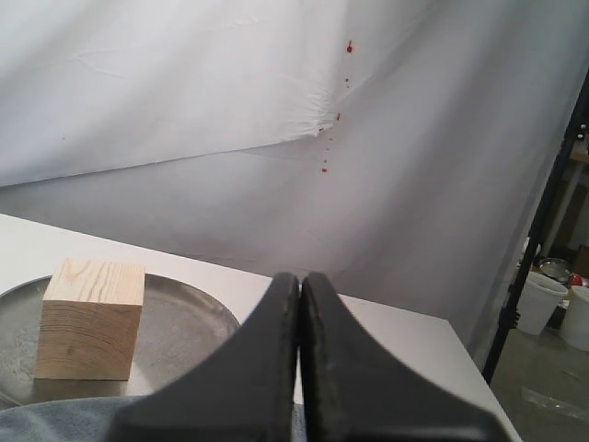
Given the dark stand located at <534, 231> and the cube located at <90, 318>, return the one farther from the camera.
the dark stand
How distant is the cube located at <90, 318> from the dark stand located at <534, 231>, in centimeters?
89 cm
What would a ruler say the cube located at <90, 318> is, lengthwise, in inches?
4 in
